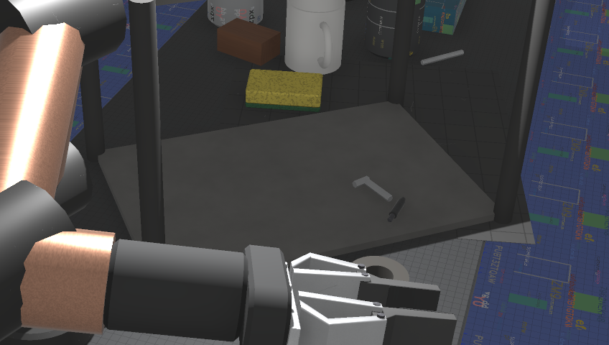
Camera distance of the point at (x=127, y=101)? The picture puts the point at (x=127, y=101) at a depth of 1.30 m.
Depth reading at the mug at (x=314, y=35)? Along the camera's viewing axis, the mug at (x=314, y=35) is 1.35 m out.
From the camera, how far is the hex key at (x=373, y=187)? Measured from the camera, the hex key at (x=373, y=187) is 1.13 m away.
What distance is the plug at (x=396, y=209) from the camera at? The plug at (x=396, y=209) appears at a camera distance of 1.09 m.
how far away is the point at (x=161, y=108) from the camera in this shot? The camera is separated from the point at (x=161, y=108) by 1.29 m.
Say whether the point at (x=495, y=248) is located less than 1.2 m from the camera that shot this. No.
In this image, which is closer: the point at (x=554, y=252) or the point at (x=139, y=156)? Of the point at (x=139, y=156) and the point at (x=554, y=252), the one nearer the lens is the point at (x=139, y=156).
